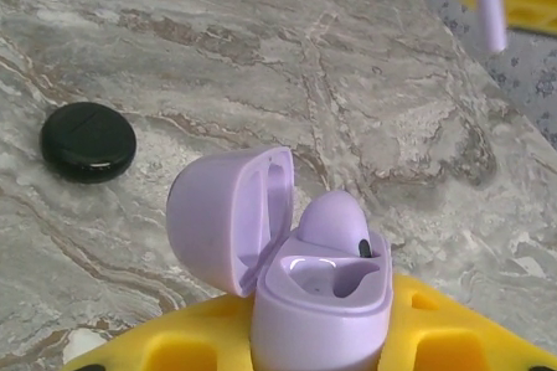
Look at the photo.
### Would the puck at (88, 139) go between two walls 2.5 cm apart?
No

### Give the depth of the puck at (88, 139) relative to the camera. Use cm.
Roughly 25.7 cm

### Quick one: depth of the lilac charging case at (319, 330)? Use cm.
Roughly 6.3 cm

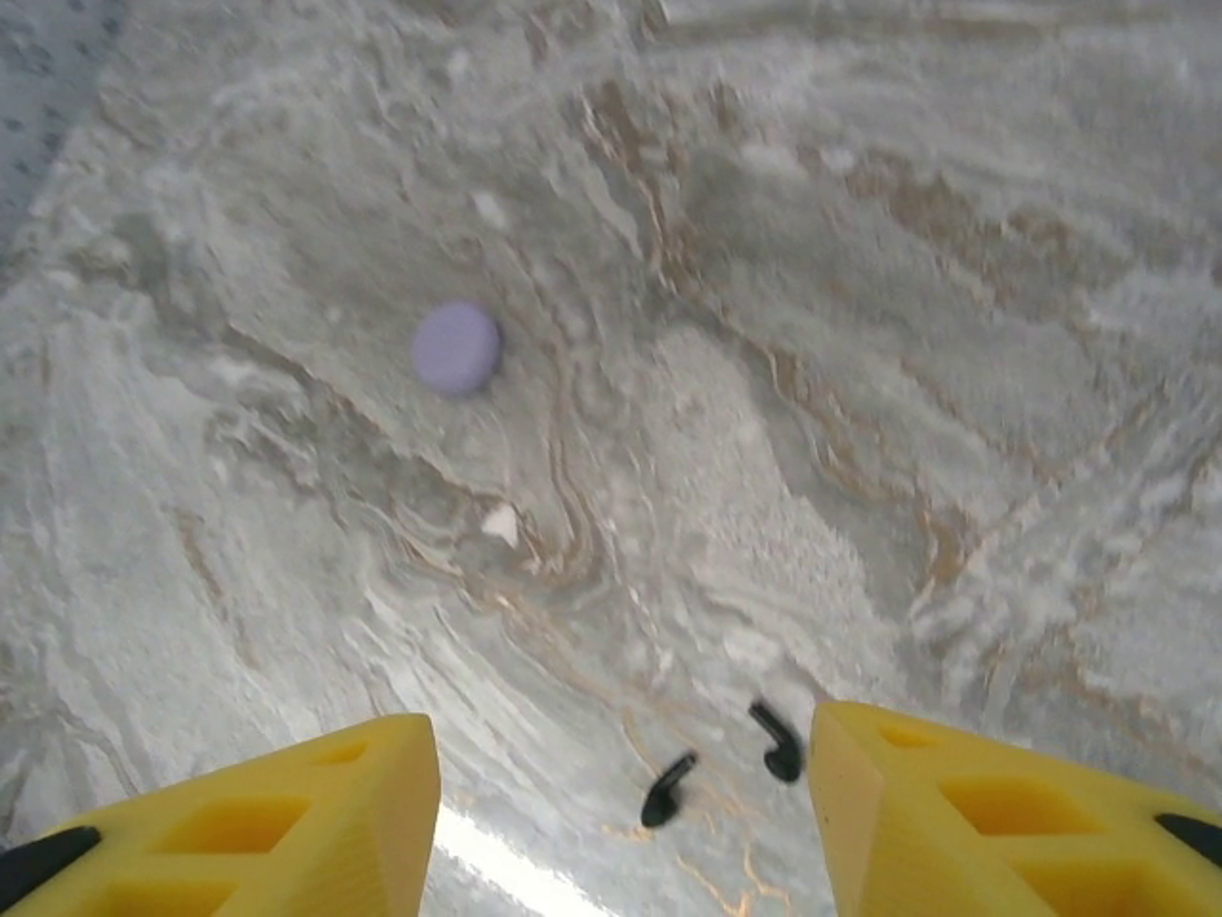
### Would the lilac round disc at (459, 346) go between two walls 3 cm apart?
No

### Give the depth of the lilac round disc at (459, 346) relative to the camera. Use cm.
Roughly 37.7 cm

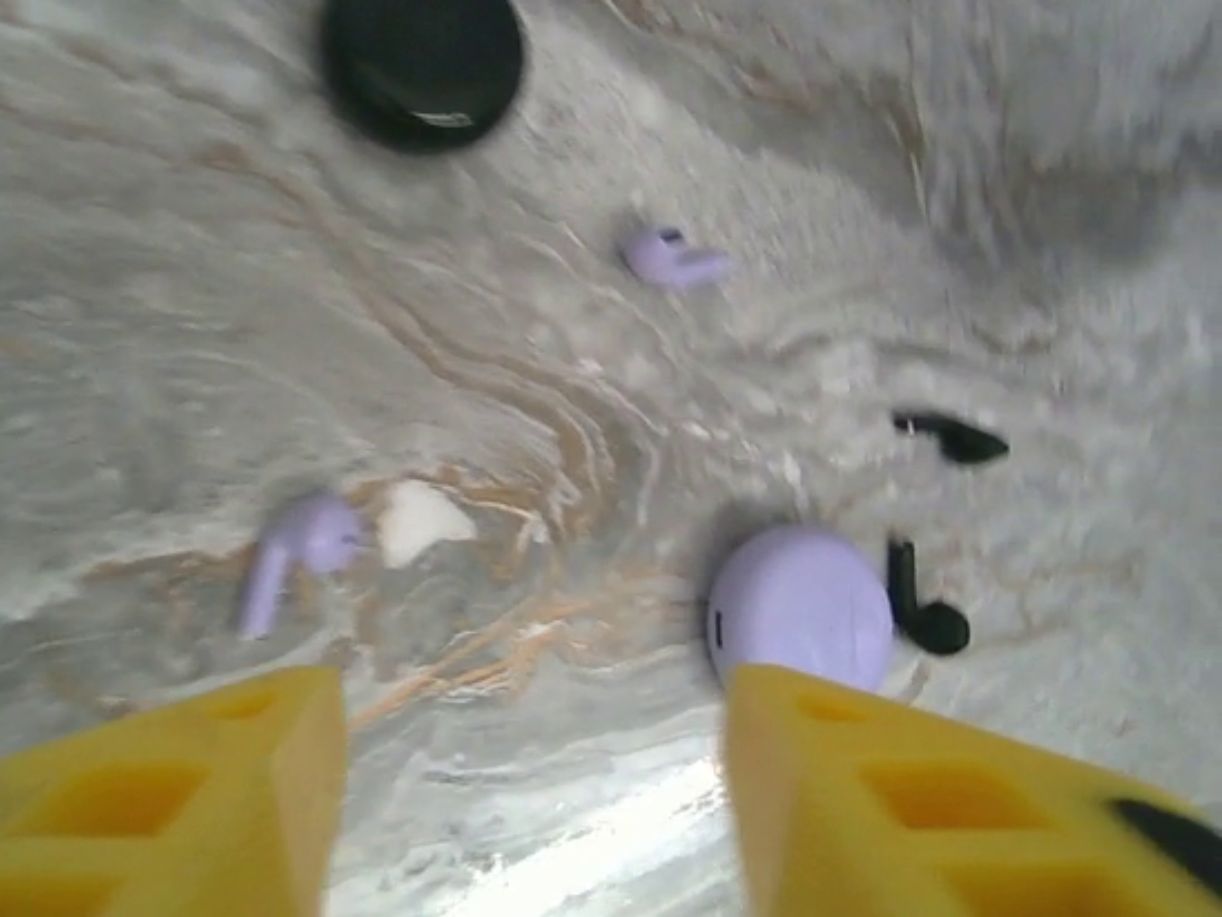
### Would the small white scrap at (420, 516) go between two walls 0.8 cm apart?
No

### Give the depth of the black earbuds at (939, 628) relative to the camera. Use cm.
Roughly 23.7 cm

